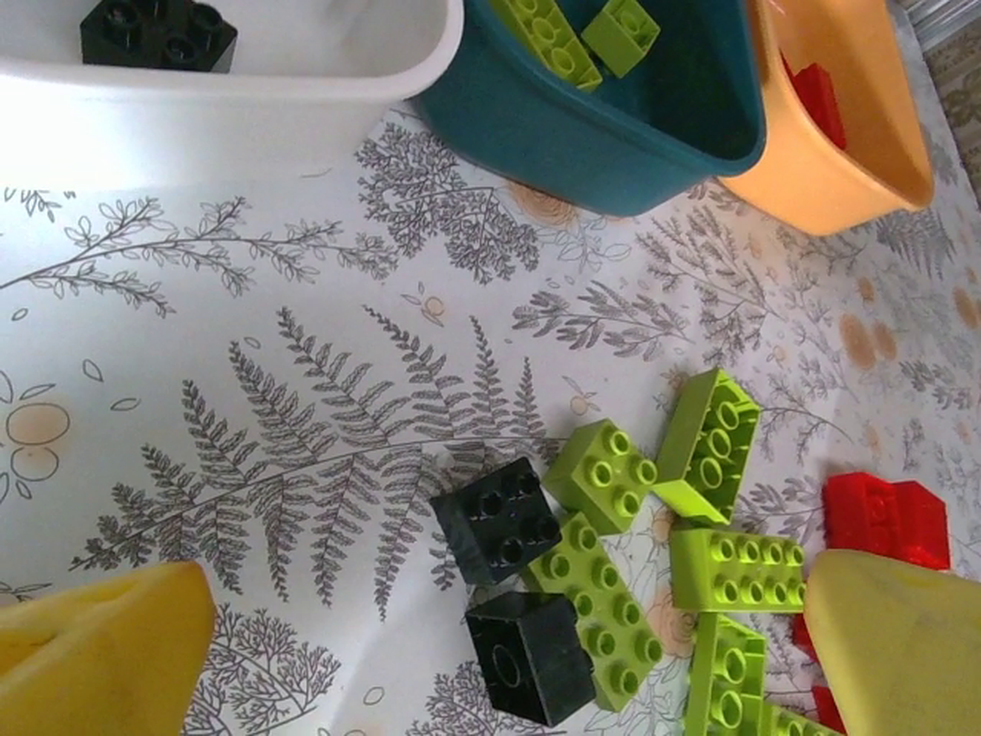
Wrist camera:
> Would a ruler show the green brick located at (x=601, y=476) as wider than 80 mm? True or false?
false
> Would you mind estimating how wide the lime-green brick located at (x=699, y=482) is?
38 mm
